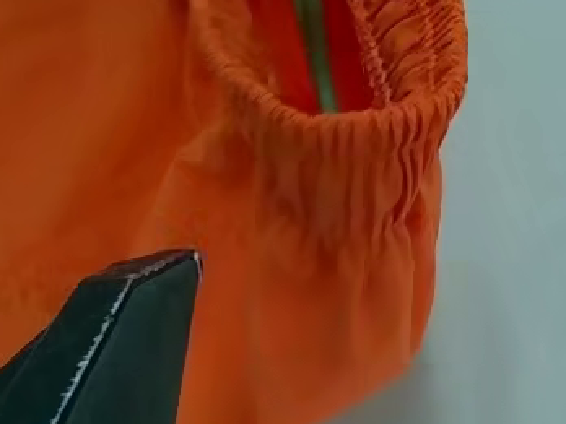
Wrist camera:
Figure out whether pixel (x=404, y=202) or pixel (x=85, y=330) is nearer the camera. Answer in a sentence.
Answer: Of the two, pixel (x=85, y=330) and pixel (x=404, y=202), the one nearest the camera is pixel (x=85, y=330).
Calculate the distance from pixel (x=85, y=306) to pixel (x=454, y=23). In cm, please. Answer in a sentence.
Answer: Going straight from pixel (x=85, y=306) to pixel (x=454, y=23) covers 8.3 cm.
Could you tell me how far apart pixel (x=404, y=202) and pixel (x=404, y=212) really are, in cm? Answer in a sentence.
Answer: In the real scene, pixel (x=404, y=202) and pixel (x=404, y=212) are separated by 0.3 cm, point to point.
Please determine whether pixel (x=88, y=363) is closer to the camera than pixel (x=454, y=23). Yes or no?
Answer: Yes
